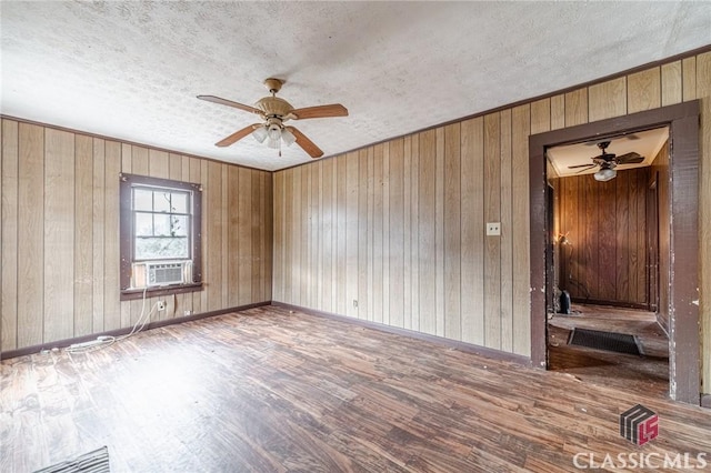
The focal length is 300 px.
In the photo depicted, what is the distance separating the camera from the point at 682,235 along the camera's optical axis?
225cm

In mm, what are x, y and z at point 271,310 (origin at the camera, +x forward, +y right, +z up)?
(5410, -1537, -1354)

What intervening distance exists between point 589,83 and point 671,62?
499mm

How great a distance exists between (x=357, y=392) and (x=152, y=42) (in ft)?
9.98

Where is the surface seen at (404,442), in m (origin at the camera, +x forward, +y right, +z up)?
(1.83, 0.31, -1.28)

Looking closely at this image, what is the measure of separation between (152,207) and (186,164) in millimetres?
820

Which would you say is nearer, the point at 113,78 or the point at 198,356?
the point at 113,78

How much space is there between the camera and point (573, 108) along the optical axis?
2727mm

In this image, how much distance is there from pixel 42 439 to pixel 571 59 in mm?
4557

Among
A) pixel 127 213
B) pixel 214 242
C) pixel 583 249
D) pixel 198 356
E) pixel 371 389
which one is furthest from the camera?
pixel 583 249

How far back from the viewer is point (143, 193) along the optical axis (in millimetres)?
4312

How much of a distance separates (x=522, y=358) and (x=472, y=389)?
0.84 m

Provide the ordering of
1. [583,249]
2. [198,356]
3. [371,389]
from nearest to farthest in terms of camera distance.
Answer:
[371,389] < [198,356] < [583,249]

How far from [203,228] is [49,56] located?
2.91 meters

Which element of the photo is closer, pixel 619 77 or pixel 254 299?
pixel 619 77

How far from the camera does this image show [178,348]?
350 cm

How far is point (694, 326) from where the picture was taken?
2197mm

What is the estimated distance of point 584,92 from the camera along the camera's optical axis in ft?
8.75

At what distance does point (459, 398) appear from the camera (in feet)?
7.66

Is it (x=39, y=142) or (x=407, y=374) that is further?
(x=39, y=142)

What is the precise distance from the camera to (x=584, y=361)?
3.03m

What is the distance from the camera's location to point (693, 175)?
2.20m

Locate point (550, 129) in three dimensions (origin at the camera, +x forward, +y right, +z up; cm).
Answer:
(284, 187, 103)
